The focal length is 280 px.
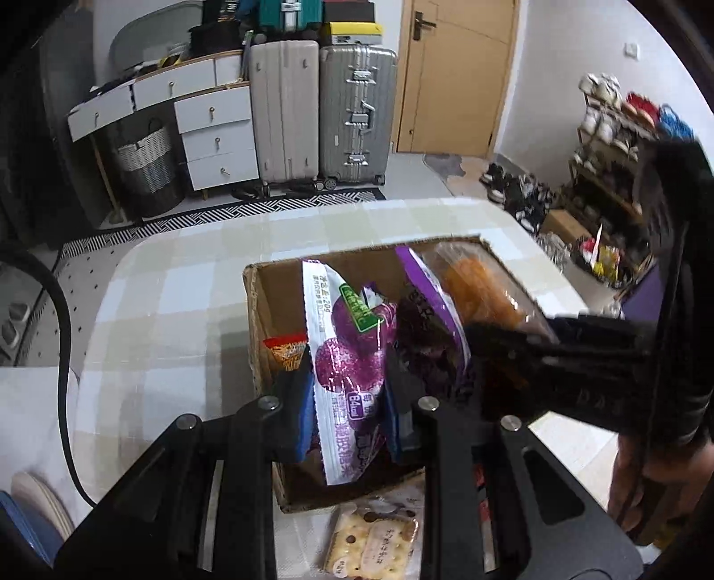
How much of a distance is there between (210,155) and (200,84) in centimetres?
44.1

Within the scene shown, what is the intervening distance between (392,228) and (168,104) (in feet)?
5.229

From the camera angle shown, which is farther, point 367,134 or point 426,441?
point 367,134

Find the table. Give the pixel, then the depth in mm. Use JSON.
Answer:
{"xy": [179, 290], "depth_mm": 336}

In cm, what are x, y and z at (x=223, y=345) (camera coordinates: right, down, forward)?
(-14.8, 7.5, 28.6)

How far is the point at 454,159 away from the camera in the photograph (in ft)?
7.326

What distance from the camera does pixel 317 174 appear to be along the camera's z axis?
162.0 centimetres

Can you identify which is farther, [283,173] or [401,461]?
[283,173]

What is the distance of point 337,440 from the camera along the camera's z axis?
91 millimetres

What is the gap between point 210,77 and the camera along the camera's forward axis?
1.013 m

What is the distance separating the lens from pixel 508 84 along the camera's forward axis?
1708 mm

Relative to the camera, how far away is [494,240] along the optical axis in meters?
0.463

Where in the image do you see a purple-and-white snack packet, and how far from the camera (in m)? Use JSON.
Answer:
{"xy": [348, 339], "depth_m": 0.113}

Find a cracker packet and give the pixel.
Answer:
[373, 544]

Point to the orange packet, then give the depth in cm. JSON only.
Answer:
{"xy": [478, 290], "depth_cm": 16.9}

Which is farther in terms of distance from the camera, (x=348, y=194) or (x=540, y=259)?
(x=348, y=194)

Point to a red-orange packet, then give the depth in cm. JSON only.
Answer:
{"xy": [288, 353], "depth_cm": 21.4}

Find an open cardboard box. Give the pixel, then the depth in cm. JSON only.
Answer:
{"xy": [263, 286], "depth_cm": 22.8}

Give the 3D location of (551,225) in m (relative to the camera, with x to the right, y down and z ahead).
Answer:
(1.161, -0.319, 1.257)

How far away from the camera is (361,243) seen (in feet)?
1.396

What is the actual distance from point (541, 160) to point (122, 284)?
8.809 feet

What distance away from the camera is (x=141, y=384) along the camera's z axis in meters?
0.234
